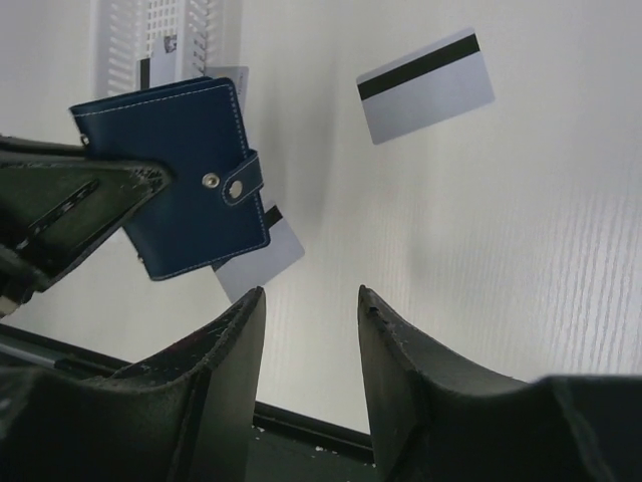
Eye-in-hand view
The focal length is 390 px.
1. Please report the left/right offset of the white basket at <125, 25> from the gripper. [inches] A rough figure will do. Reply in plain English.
From here, 7 inches left.
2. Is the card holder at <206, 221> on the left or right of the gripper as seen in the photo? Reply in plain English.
Left.
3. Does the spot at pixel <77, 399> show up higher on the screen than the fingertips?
No.
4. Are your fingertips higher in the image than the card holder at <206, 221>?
No.
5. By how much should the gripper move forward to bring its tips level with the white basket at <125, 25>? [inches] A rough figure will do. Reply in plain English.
12 inches more.
